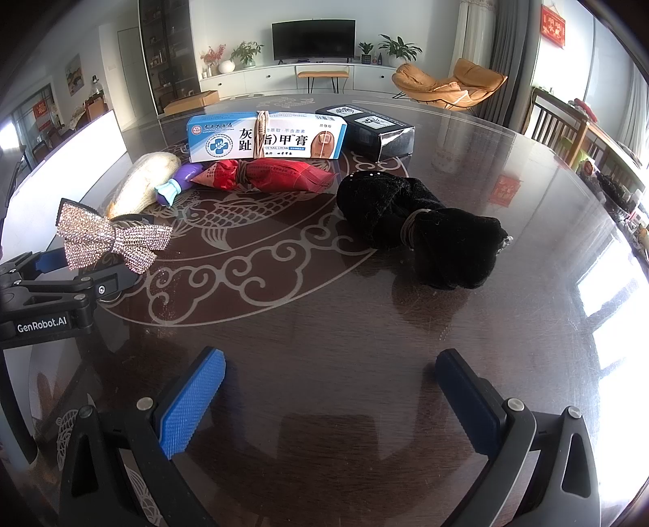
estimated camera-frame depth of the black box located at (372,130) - 20.9 cm
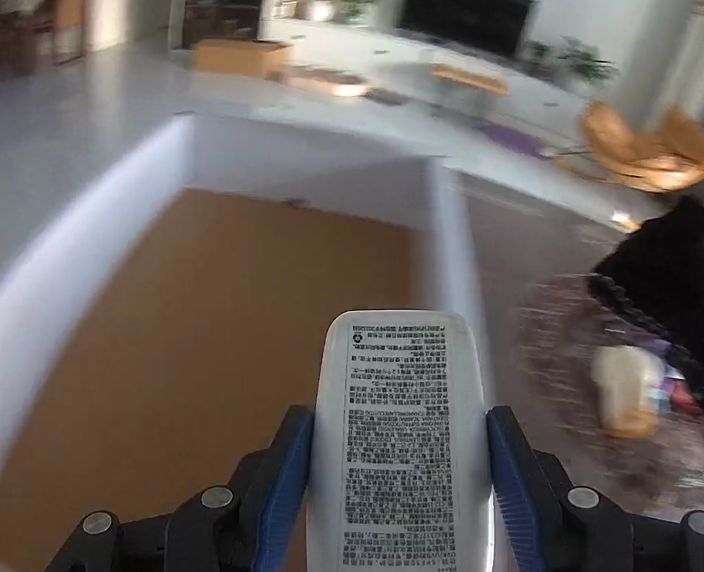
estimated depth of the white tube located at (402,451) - 10.6 cm
